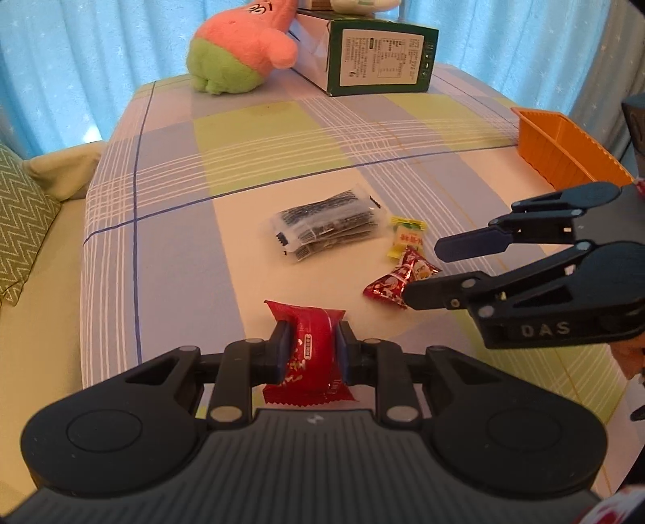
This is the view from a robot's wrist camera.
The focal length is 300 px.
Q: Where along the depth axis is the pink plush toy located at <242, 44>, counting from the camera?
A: Approx. 34.4cm.
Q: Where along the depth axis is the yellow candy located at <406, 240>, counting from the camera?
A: Approx. 22.7cm.
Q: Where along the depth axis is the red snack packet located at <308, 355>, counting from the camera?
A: Approx. 13.3cm.
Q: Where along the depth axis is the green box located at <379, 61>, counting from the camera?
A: Approx. 38.6cm.
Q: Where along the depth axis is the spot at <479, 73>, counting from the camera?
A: Approx. 70.3cm.
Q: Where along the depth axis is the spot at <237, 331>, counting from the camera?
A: Approx. 18.7cm.
